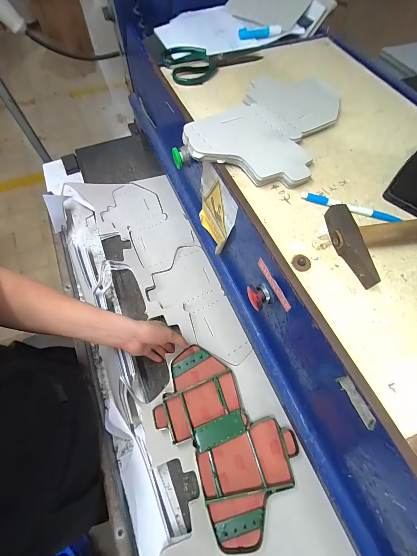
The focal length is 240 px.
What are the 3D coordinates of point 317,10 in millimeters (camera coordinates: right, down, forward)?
(265, -649, 585)

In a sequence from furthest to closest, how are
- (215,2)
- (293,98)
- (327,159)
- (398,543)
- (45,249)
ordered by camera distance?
(45,249)
(215,2)
(293,98)
(327,159)
(398,543)

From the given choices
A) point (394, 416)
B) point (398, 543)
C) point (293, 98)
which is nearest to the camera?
point (394, 416)

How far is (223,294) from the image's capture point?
1.973 ft

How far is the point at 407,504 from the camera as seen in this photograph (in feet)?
0.768

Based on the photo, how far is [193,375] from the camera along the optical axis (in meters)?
0.498

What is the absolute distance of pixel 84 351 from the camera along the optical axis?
1.820 feet

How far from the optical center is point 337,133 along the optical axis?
1.392ft

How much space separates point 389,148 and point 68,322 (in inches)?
23.85

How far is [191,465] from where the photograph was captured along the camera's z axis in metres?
0.436

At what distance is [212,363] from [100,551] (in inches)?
42.58

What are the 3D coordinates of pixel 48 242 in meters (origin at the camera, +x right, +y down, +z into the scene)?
(-1.150, -0.256, 1.728)

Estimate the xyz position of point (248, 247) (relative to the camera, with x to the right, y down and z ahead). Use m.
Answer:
(0.062, -0.047, 0.372)

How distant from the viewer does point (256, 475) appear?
43.4 centimetres

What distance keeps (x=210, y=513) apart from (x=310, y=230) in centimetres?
48.6

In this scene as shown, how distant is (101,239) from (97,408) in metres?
0.415

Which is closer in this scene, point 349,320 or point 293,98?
point 349,320

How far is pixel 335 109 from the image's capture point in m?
0.421

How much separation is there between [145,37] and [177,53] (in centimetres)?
20.9

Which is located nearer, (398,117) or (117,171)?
(398,117)

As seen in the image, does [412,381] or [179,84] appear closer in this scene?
[412,381]

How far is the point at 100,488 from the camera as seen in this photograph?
0.441m

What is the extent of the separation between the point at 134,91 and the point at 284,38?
43.9 cm
